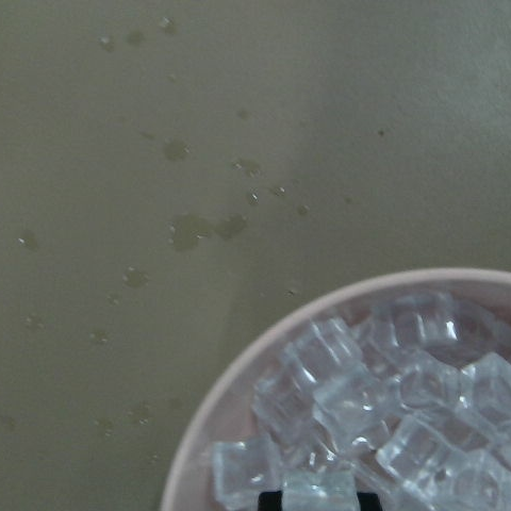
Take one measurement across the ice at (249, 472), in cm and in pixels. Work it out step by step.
True size ≈ 2.6 cm
Endpoints: (214, 475), (280, 470)
Size in the image = sqrt((280 - 214)^2 + (475 - 470)^2) = 66 px
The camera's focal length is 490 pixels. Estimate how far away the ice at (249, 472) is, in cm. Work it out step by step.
Distance from the camera = focal length * true size / size in the image = 490 * 2.6 / 66 = 19.3 cm
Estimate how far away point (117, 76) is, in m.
0.28
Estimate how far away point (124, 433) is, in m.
0.27
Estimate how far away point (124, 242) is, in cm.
27.6
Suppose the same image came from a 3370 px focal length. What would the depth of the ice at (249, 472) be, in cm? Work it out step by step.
Distance from the camera = focal length * true size / size in the image = 3370 * 2.6 / 66 = 132.8 cm
